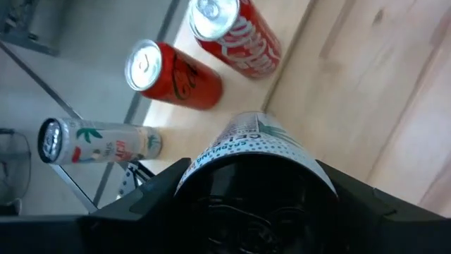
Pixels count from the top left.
Swinging the camera right or left would put the white palm-printed slim can @ column 75, row 141 closer to the centre of view. Which is it?

left

Suppose the white palm-printed slim can @ column 75, row 141 stays put and the red can @ column 170, row 77 gets nudged toward it. Seen from the camera, does the red can @ column 170, row 77 slide right or left?

left

